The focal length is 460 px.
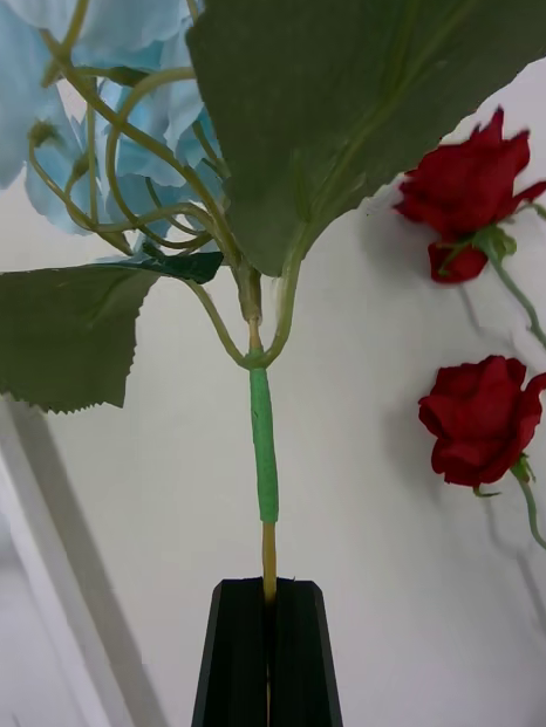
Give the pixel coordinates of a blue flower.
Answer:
[121, 141]

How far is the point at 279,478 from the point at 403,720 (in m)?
0.20

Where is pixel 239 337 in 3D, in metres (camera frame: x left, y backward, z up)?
(0.023, -0.322, 0.018)

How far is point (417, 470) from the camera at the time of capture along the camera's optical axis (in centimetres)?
33.1

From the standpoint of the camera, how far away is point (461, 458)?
0.918 feet

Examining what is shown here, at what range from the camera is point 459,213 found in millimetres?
277

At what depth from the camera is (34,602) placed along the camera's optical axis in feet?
1.00

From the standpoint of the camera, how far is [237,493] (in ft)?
1.06

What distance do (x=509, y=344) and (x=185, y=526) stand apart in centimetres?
26.6

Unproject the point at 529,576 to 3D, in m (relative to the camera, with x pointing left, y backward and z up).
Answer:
(-0.189, -0.337, -0.158)

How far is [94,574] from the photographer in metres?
0.32

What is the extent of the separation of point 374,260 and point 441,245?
0.05m

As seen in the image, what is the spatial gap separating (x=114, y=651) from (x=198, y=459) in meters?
0.15

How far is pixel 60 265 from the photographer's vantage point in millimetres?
316

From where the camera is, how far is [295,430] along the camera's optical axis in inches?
12.81
